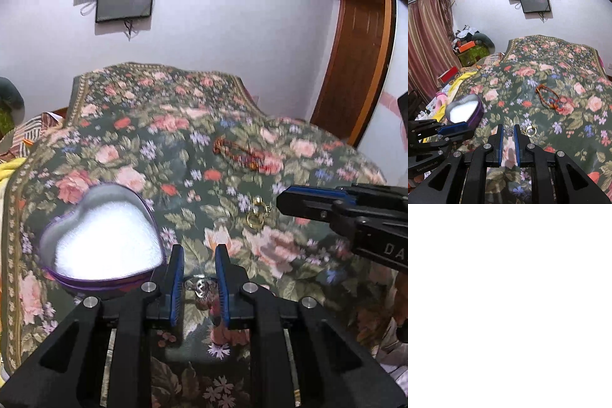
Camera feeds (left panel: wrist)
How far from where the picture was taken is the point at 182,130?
10.45 inches

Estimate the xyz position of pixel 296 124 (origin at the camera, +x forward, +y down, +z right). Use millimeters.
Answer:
(324, -156, 182)

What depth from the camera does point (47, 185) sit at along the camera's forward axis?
180 mm

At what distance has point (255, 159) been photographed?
27.5 cm

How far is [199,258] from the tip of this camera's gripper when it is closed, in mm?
35

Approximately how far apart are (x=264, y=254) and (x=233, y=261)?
3.3 centimetres

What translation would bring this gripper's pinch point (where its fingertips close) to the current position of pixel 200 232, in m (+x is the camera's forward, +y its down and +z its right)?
(0.051, -0.007, -0.001)

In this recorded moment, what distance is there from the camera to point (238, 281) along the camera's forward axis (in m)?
0.09

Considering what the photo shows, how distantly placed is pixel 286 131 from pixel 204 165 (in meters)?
0.18

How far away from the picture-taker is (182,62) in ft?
4.02

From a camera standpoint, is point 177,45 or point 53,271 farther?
point 177,45

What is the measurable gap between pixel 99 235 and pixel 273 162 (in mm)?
246

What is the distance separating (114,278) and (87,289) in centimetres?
2.2

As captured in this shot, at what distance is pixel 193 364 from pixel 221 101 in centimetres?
78.7

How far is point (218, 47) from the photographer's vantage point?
118.9 cm

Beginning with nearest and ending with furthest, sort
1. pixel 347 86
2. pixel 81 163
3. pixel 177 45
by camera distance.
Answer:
pixel 81 163 < pixel 177 45 < pixel 347 86

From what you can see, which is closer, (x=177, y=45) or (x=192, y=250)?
(x=192, y=250)

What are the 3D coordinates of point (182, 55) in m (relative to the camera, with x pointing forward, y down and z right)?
(1.176, -1.163, -0.165)

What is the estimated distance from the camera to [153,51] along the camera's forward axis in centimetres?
108.1

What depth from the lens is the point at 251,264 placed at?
0.16 meters

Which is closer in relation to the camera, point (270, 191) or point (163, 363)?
point (163, 363)

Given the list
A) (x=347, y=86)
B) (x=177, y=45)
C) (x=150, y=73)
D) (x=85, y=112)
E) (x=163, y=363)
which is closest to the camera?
(x=163, y=363)

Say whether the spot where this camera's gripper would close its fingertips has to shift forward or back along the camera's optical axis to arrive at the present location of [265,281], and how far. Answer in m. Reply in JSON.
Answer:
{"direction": "forward", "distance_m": 0.022}

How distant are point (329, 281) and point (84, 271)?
0.664 ft

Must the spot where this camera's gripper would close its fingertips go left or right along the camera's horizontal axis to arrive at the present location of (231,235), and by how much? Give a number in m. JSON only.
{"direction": "right", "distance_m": 0.029}

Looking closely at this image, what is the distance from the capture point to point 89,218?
14.4 centimetres

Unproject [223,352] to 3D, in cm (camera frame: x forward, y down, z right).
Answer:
(10.4, 10.3, 1.5)
